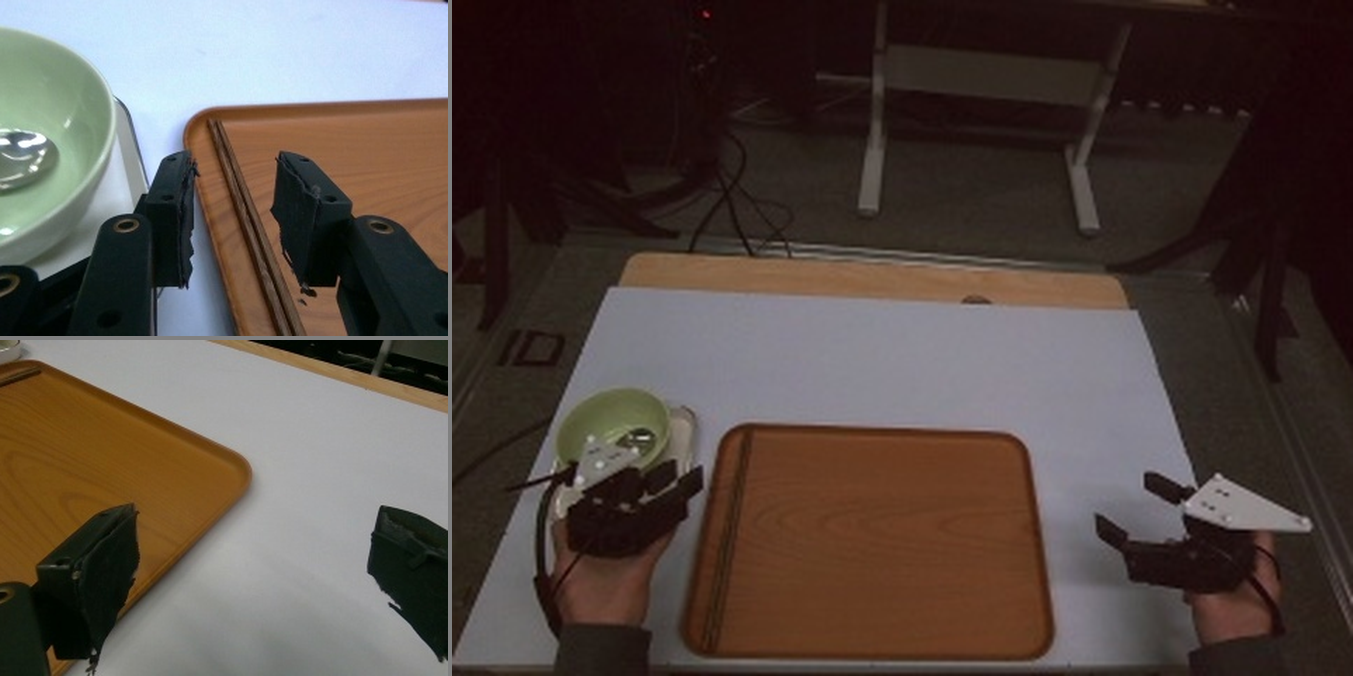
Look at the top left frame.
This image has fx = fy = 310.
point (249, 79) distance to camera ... 27.4 cm
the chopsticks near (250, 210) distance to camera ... 18.9 cm
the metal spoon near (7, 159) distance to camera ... 15.1 cm
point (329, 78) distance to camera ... 30.8 cm
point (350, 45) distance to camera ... 35.8 cm
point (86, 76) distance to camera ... 14.2 cm
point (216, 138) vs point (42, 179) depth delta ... 5.5 cm
